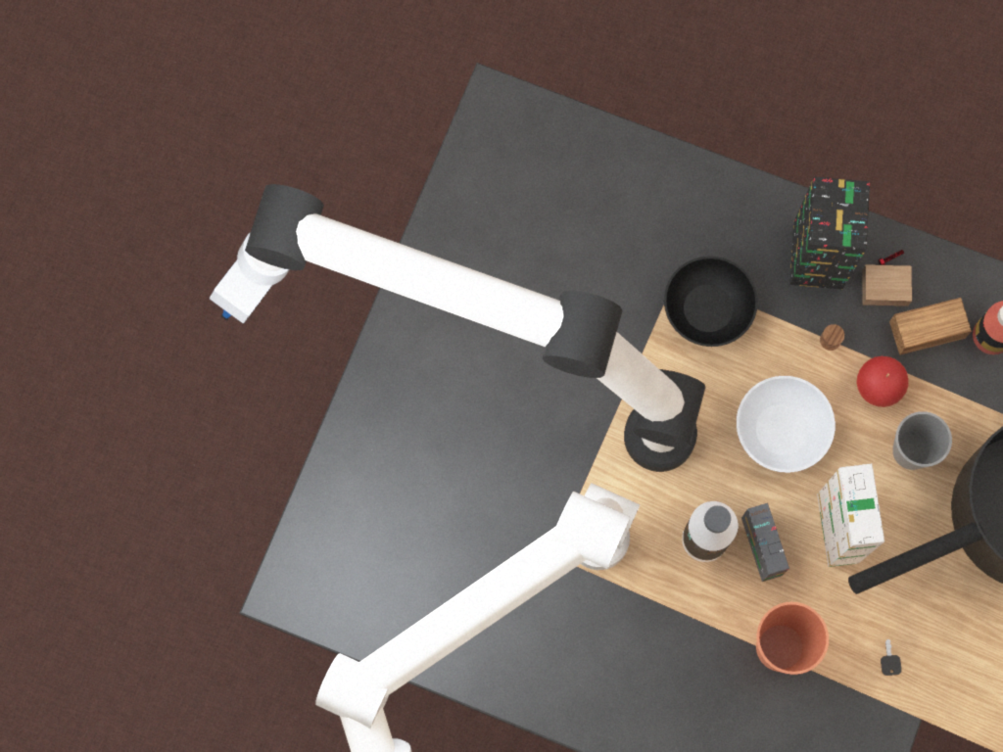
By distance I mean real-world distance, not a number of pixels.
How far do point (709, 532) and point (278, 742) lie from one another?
1.104 metres

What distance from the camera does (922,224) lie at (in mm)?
3402

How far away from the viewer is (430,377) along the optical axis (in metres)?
2.552

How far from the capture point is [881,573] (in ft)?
7.720

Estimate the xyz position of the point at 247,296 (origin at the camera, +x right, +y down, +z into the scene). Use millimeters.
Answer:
(-284, -89, 2303)

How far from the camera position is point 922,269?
8.468 ft

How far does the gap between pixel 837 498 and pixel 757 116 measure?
47.88 inches

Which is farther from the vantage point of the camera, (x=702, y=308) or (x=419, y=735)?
(x=419, y=735)

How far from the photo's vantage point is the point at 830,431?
250.3cm

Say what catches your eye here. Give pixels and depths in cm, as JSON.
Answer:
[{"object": "cup", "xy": [922, 441], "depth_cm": 252.6}]

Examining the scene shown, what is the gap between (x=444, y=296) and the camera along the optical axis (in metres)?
2.161

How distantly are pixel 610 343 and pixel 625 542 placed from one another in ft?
1.322

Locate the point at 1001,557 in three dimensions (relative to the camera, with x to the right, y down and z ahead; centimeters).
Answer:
(57.8, 21.0, 238.1)

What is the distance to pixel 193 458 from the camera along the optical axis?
10.883 ft

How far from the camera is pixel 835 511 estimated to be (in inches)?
94.67

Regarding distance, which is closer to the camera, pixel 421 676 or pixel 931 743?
pixel 421 676

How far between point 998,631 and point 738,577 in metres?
0.318
